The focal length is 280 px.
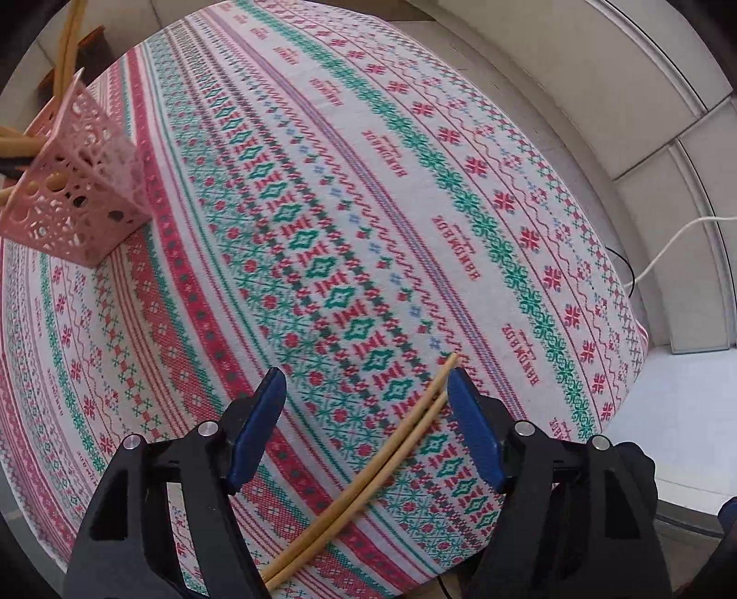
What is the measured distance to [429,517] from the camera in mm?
122

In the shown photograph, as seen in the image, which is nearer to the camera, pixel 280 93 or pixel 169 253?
pixel 169 253

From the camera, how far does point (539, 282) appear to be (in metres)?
0.149

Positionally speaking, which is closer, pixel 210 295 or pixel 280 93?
pixel 210 295

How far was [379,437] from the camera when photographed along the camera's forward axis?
0.129m

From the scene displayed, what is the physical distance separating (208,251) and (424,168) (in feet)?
0.434

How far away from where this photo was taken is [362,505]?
0.120 meters

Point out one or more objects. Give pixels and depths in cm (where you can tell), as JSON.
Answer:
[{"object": "patterned tablecloth", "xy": [322, 207], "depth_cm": 14.5}, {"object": "pink basket", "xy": [78, 193]}]

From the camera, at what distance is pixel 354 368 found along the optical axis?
0.438ft

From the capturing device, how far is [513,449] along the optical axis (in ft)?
0.202

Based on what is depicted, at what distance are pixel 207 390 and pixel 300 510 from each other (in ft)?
0.265

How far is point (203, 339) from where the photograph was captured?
0.422 ft

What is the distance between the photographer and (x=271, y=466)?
0.397 ft

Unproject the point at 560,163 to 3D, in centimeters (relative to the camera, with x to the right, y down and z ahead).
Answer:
(45.2, -32.4, 49.7)

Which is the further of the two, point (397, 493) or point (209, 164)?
point (209, 164)

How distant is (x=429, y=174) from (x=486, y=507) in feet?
0.666

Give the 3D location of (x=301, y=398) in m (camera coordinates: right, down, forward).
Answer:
(-0.033, 0.047, 0.129)

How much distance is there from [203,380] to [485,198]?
0.623ft
